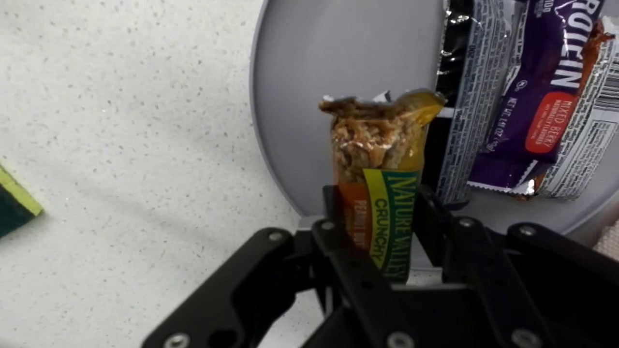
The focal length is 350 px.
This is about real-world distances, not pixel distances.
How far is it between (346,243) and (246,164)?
156 millimetres

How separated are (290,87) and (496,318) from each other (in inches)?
7.30

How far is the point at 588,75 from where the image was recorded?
21.2 cm

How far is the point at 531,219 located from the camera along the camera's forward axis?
266 millimetres

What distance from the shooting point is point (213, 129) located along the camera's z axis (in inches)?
9.74

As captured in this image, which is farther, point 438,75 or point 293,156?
point 293,156

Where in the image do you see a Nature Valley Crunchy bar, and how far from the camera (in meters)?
(377, 193), 0.156 meters

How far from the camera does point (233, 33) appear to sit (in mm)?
221

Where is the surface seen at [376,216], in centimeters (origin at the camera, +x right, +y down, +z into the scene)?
(3.0, 1.9, 16.2)

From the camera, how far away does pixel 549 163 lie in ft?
0.743

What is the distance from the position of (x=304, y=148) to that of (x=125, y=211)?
14.9cm

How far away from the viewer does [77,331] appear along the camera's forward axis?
324 mm

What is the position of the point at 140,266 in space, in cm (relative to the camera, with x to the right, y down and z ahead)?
(-14.2, 7.7, 29.5)

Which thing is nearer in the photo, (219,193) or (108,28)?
(108,28)

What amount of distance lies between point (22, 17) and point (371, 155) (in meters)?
0.234

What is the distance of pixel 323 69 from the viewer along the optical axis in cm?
22.7

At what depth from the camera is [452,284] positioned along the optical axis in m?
0.104

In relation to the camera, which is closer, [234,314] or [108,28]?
[234,314]
